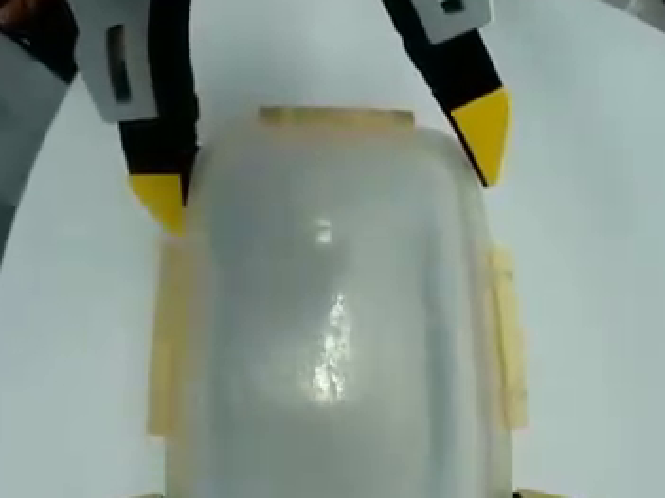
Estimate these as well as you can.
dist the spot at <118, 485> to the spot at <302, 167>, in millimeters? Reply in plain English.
As the crow flies, the spot at <118, 485> to the spot at <302, 167> is 173 millimeters.

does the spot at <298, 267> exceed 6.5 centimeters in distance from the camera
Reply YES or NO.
YES

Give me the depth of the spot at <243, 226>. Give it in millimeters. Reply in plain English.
The z-distance from the camera to the spot at <243, 226> is 149 millimeters.

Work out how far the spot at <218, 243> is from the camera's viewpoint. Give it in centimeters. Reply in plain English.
The camera is separated from the spot at <218, 243> by 14.6 centimeters.

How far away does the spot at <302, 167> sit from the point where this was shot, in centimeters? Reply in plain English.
The camera sees the spot at <302, 167> at a depth of 15.9 centimeters.

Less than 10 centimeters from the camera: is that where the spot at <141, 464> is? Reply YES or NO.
NO

